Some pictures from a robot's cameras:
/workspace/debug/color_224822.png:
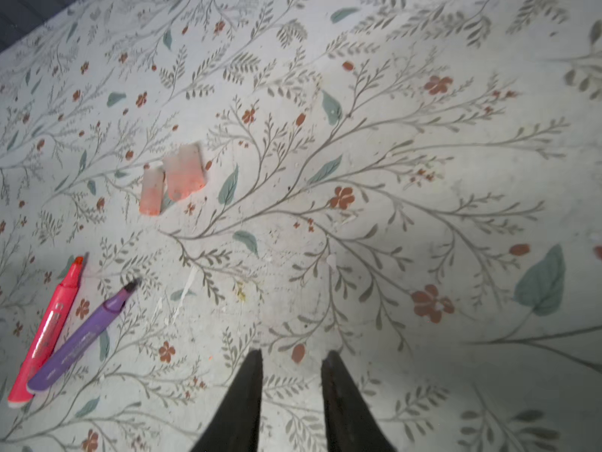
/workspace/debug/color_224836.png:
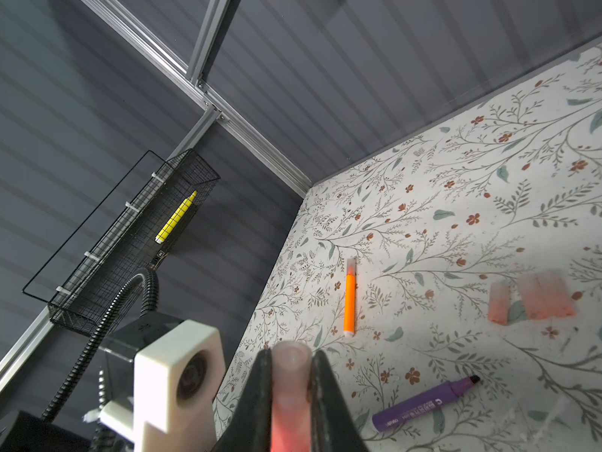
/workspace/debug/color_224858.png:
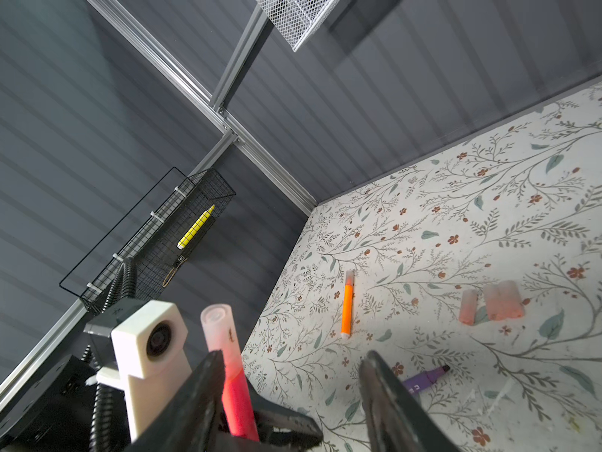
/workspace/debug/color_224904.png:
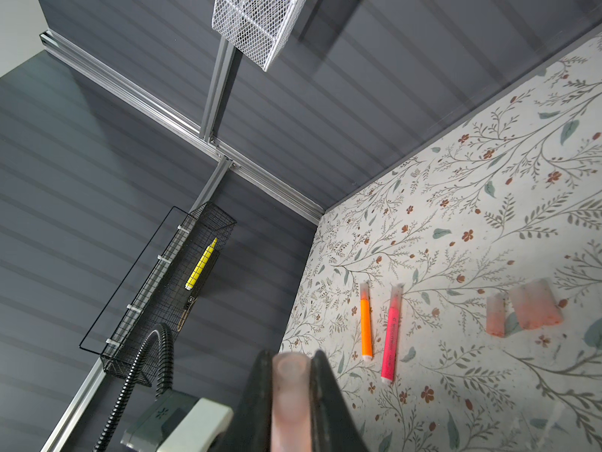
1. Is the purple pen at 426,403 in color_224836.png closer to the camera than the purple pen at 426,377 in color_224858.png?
Yes
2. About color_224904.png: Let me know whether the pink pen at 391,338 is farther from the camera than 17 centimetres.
Yes
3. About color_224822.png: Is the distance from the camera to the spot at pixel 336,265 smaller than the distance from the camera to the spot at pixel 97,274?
Yes
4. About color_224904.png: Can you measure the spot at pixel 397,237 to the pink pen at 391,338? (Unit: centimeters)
18.2
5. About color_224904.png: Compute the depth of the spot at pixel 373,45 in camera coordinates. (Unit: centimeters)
46.6
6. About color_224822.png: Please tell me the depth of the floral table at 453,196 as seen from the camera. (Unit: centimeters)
14.5
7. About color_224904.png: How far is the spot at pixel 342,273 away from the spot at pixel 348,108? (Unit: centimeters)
36.0
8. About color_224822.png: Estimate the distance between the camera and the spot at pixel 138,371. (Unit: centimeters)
18.8
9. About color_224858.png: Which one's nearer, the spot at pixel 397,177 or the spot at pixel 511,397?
spot at pixel 511,397
